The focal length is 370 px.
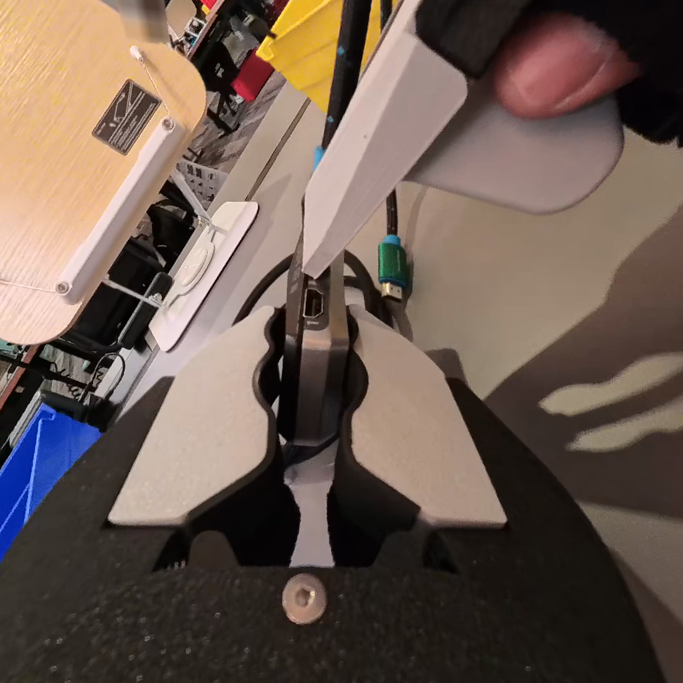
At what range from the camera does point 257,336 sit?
4.22 inches

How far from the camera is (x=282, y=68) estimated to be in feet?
1.162

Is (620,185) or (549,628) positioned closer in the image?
(549,628)

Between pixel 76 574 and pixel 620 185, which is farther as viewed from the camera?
pixel 620 185

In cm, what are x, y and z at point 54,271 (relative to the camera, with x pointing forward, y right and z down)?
(34.7, -29.2, -7.1)

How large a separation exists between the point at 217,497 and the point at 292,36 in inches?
14.40

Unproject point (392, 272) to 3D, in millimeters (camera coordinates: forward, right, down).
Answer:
(216, 28, -40)

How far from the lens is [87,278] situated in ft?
1.130

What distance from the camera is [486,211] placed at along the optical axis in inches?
8.46

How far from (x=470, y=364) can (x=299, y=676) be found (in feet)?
0.504

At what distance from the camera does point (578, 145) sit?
0.083 m

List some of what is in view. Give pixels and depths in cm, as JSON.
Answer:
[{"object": "switch", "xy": [316, 346], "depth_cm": 9.4}, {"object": "yellow bin", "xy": [314, 23], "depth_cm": 27.4}, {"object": "grey table", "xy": [537, 284], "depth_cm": 17.6}]

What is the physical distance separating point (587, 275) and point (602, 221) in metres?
0.028

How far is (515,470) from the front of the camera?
73 mm

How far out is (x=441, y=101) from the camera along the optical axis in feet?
0.226

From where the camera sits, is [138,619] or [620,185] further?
[620,185]

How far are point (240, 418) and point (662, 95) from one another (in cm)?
10.3

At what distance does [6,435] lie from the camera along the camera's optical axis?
1948 millimetres
